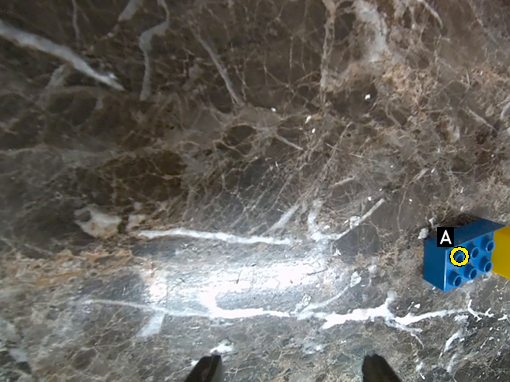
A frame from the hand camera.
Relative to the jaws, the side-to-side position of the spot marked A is 12 centimeters right.
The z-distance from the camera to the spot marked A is 20 centimeters.
